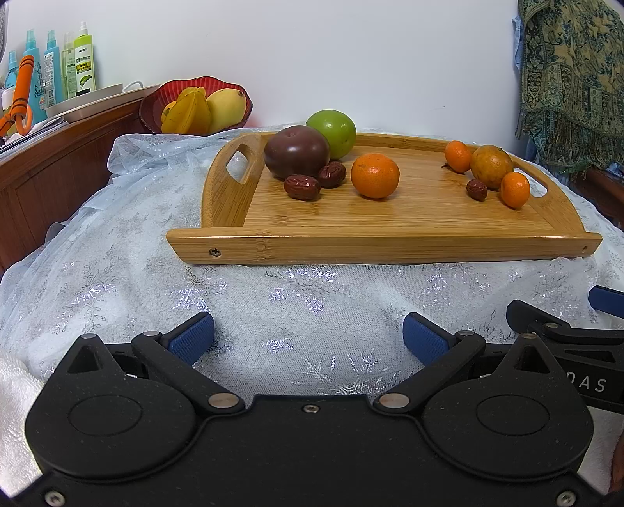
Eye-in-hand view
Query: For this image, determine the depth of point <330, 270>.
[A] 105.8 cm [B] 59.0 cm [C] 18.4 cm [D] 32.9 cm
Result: [C]
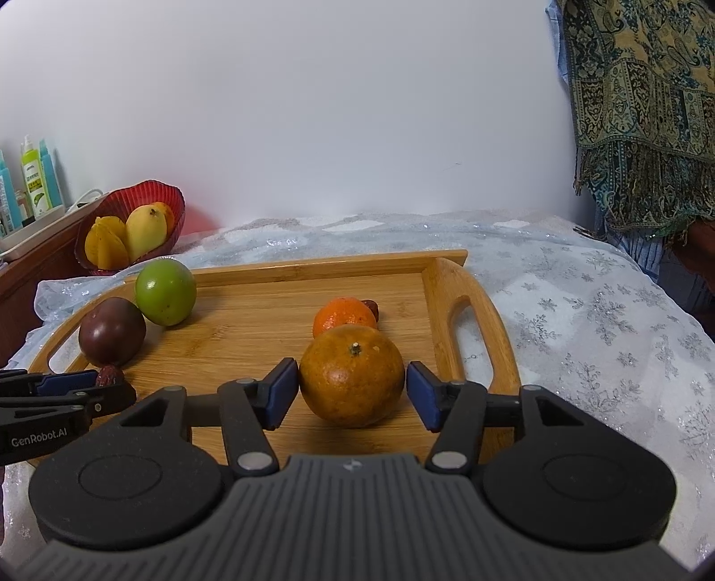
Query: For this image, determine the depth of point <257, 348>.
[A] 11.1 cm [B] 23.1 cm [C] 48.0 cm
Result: [B]
